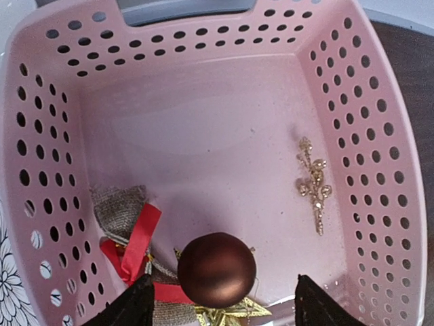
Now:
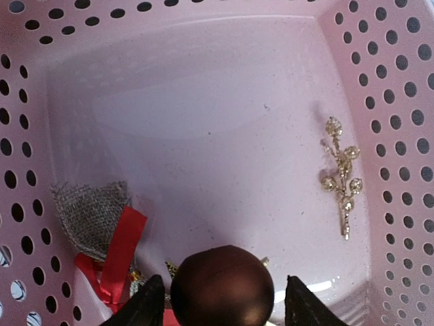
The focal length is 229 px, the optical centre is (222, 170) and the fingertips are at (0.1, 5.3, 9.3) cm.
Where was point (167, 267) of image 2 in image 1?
[175, 253]
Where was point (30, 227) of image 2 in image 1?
[71, 216]
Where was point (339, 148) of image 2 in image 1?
[310, 161]
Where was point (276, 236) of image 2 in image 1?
[260, 230]
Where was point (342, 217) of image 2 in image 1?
[316, 217]
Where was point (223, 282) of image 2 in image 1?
[215, 256]
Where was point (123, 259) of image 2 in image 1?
[141, 243]
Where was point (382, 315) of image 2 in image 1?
[360, 305]
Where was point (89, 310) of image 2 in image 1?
[109, 287]
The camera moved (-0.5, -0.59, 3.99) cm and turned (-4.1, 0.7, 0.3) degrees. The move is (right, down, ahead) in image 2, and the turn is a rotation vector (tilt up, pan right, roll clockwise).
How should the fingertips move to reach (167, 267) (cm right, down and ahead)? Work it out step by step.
In image 1: (175, 253)
Lens distortion: large, but it mostly cancels out here
Without the rotation = (175, 253) rotated by (4.1, -0.7, -0.3) degrees = (174, 235)
Parallax in y = 235 - 267 = -32 px
Pixels from centre = 235 - 170 = 65 px
Depth = (focal length × move down - pixels from centre × move ahead) / parallax = (229 × (-0.59) - 65 × 3.99) / (-32) = (-135.11 - 259.35) / (-32) = -394.46 / (-32) = 12.3 cm
Right of the camera ≈ -3.2 cm
Down from the camera ≈ 5.7 cm
Offset = (right, down, depth) - fingertips = (-3.2, 5.7, 12.3) - (0.1, 5.3, 9.3) = (-3.3, 0.4, 3.0) cm
If I closed now, would that point be between the fingertips? no
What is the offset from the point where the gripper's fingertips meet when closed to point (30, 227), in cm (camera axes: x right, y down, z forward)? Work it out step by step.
In image 1: (71, 216)
Lens distortion: too large to triangulate
Estimated depth ≈ 7.8 cm
Right of the camera ≈ -8.9 cm
Down from the camera ≈ 2.6 cm
Offset = (right, down, depth) - fingertips = (-8.9, 2.6, 7.8) - (0.1, 5.3, 9.3) = (-9.0, -2.7, -1.5) cm
If I closed now, would that point be between the fingertips? no
